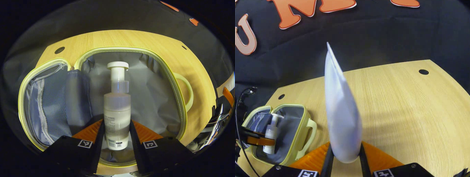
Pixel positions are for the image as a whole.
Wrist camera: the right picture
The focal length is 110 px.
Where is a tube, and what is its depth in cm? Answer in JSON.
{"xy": [341, 113], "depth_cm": 10.2}
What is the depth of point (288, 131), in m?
0.40
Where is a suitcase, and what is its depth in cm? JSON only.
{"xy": [295, 140], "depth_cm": 28.2}
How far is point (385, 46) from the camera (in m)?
0.47
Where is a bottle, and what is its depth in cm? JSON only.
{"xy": [270, 133], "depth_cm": 32.7}
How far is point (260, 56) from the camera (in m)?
0.47
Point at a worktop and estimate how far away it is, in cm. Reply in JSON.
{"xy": [415, 120], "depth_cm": 29.8}
